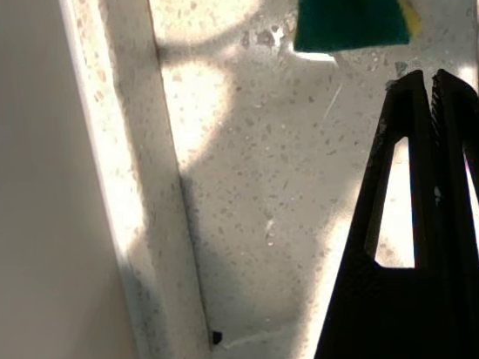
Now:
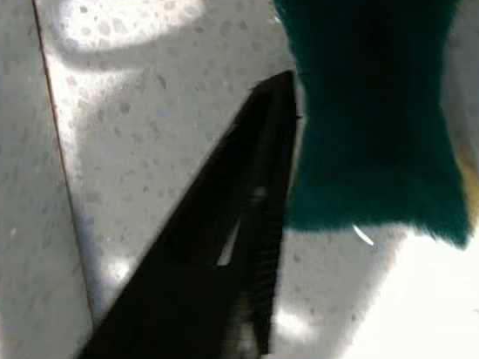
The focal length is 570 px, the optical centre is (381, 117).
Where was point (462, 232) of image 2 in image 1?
[404, 35]
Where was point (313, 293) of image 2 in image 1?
[325, 124]
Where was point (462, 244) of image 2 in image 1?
[407, 44]
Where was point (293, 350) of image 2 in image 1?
[319, 177]
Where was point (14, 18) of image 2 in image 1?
out of view
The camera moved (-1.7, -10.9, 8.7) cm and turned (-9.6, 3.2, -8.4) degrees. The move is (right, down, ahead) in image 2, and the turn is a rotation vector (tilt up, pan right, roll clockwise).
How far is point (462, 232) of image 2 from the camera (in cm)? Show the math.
Same point in image 1: (404, 35)
Lens distortion: small
With the camera's turn undone = (404, 35) rotated by (9.6, -3.2, 8.4) degrees = (392, -63)
Parallax in y = -63 - 232 = -295 px
Pixels from centre = -63 - 117 = -180 px
Depth = (focal length * move down - pixels from centre * move ahead) / parallax = (570 * (-10.9) - (-180) * 8.7) / (-295) = (-6213 - (-1566)) / (-295) = -4647 / (-295) = 15.8 cm
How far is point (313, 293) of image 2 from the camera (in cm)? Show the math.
Same point in image 1: (325, 124)
Lens distortion: small
With the camera's turn undone = (325, 124) rotated by (9.6, -3.2, 8.4) degrees = (298, 17)
Parallax in y = 17 - 293 = -276 px
Pixels from centre = 17 - 117 = -100 px
Depth = (focal length * move down - pixels from centre * move ahead) / parallax = (570 * (-10.9) - (-100) * 8.7) / (-276) = (-6213 - (-870)) / (-276) = -5343 / (-276) = 19.4 cm
